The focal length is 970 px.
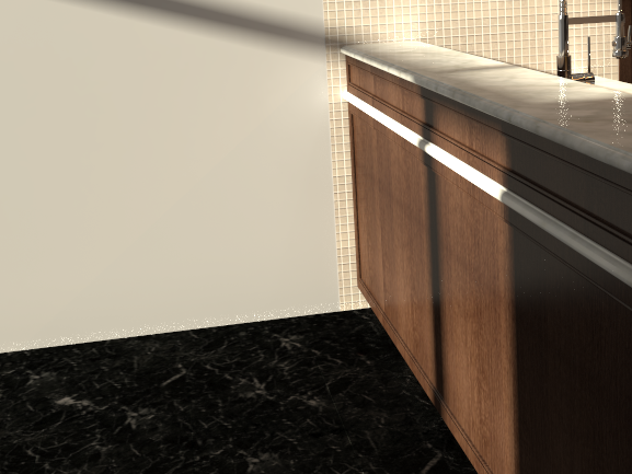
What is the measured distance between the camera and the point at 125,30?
3.62 m

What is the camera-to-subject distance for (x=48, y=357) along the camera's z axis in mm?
3797

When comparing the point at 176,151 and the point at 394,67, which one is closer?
the point at 394,67

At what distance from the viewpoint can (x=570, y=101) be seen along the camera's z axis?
80.1 inches

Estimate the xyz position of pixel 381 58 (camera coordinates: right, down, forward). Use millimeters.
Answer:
(218, -592, 3170)

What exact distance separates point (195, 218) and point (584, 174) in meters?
2.36

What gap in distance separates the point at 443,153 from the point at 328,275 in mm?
1562

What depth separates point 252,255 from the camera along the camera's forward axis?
3.93 m

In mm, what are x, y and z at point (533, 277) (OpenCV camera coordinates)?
(453, 84, 2014)

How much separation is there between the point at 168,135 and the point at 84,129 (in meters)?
0.31

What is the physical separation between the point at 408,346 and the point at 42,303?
4.86 feet

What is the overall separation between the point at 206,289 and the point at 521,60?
1584 millimetres

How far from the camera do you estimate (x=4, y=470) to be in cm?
298

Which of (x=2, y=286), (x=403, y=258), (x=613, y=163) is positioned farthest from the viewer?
(x=2, y=286)

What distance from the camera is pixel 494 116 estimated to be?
2.07m

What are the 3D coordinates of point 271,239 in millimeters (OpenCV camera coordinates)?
(-179, 6, 3930)

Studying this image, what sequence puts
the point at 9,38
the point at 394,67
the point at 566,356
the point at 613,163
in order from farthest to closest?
the point at 9,38 → the point at 394,67 → the point at 566,356 → the point at 613,163

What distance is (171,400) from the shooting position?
11.0ft

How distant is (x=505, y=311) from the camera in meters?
2.22

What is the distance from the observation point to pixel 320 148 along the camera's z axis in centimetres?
386

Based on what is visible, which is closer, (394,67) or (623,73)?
(394,67)

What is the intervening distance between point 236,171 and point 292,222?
1.03 feet

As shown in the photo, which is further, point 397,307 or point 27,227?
point 27,227
